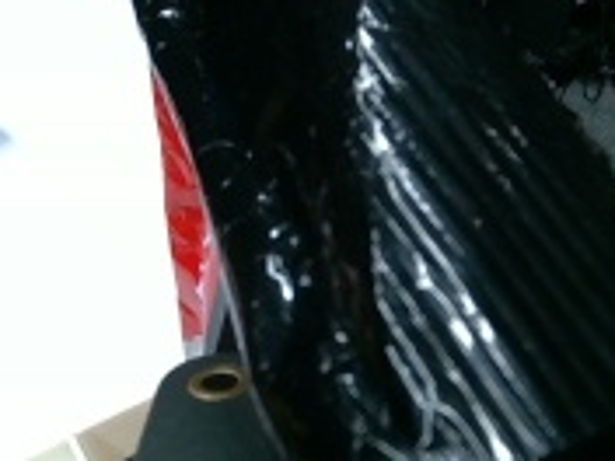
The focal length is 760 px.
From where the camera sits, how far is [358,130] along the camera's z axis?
60 millimetres

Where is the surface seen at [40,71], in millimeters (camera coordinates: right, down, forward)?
(-158, -95, 455)

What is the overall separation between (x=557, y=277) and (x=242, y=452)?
1.26 inches

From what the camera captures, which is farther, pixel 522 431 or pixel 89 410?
pixel 89 410

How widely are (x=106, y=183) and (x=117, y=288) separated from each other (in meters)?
0.073

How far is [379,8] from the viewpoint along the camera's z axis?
0.206ft

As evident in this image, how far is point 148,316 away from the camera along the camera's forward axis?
31.5cm

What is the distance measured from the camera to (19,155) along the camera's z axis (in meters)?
0.396

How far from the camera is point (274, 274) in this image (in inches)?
2.39

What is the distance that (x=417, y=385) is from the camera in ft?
0.177

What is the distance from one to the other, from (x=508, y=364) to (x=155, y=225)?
31.3cm

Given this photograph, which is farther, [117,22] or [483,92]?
[117,22]

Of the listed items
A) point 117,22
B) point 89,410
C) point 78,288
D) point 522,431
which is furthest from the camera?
point 117,22

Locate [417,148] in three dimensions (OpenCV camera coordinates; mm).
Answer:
(9, -6, 58)

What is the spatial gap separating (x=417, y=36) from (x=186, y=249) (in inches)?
5.02

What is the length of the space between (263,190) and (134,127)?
0.365 meters

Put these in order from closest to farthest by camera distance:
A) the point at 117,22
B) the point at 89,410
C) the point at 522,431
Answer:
the point at 522,431 → the point at 89,410 → the point at 117,22

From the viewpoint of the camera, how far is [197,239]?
0.178 m

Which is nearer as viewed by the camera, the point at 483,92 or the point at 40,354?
the point at 483,92

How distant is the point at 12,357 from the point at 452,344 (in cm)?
27.7

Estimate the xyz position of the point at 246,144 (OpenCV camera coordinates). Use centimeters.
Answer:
(-0.5, -0.8, 6.6)

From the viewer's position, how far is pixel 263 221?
63mm

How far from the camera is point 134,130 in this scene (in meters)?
0.412
